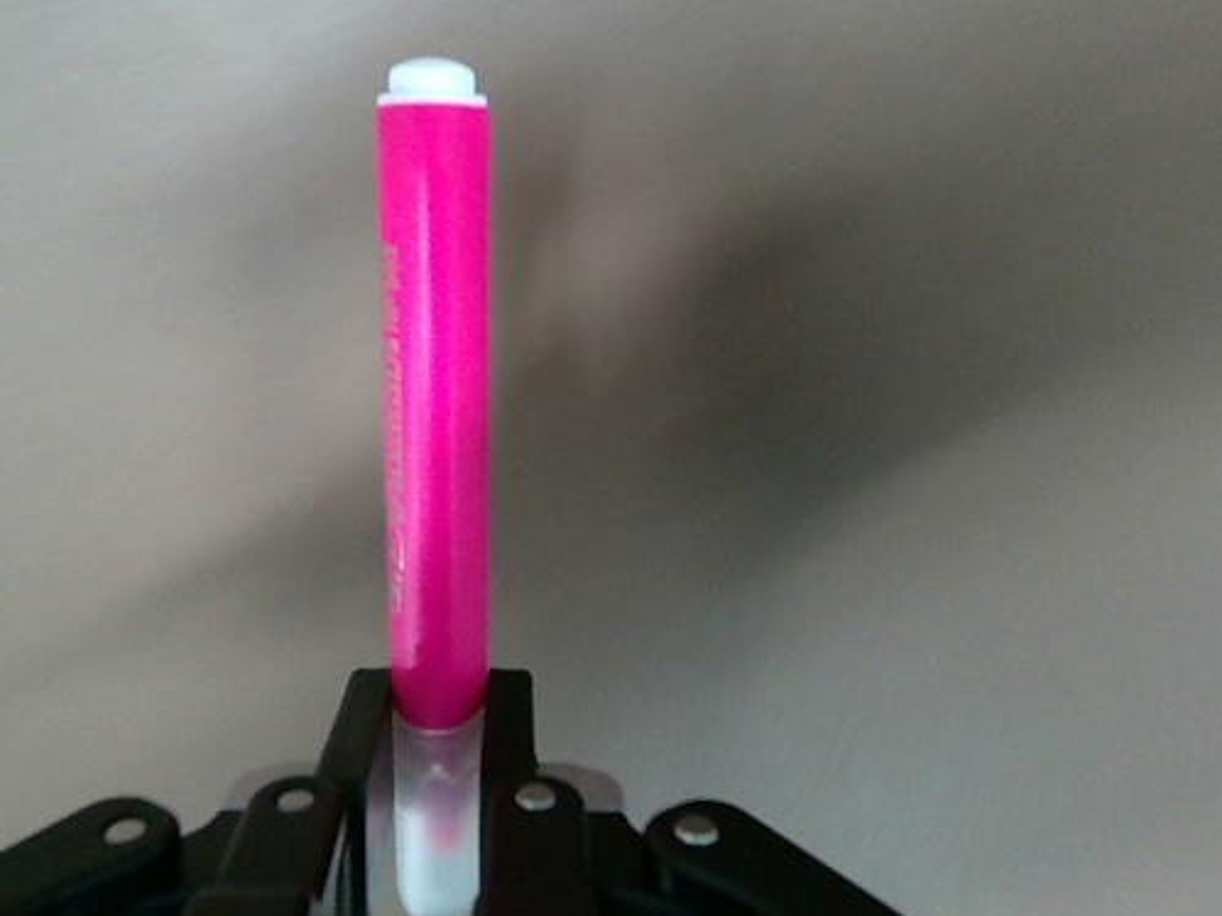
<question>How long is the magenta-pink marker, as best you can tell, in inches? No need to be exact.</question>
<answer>End to end, the magenta-pink marker spans about 4 inches.</answer>
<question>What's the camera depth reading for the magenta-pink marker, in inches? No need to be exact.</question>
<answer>The magenta-pink marker appears at a camera distance of 5 inches.</answer>
